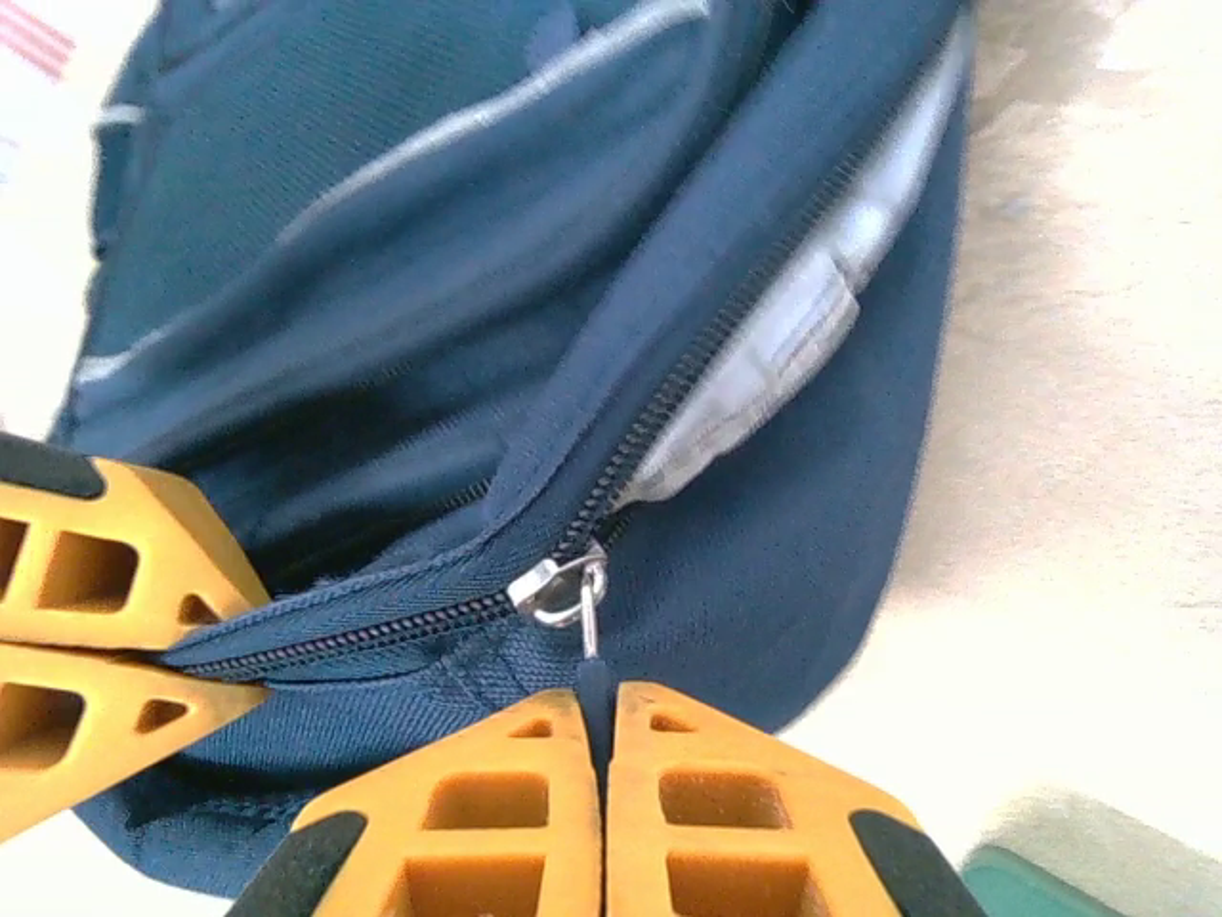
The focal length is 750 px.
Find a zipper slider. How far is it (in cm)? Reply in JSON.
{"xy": [554, 593], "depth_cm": 9.6}
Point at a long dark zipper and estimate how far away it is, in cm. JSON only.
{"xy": [596, 520], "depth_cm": 9.7}
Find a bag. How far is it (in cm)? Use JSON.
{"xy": [673, 386], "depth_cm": 9.7}
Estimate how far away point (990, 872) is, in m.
0.143
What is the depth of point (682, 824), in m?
0.073
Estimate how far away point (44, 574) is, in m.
0.098
